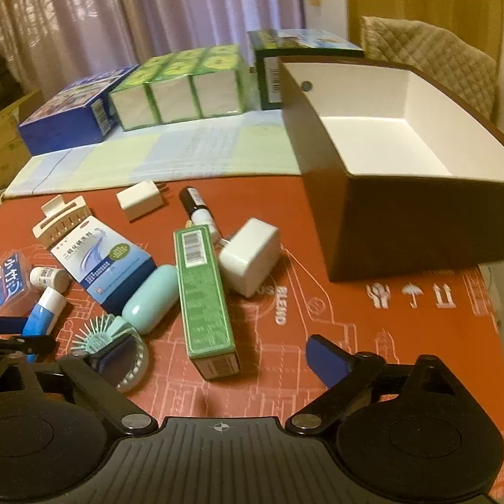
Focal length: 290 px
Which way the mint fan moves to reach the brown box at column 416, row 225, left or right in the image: right.
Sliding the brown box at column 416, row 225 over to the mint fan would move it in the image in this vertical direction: down.
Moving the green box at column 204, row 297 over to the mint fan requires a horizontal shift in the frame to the left.
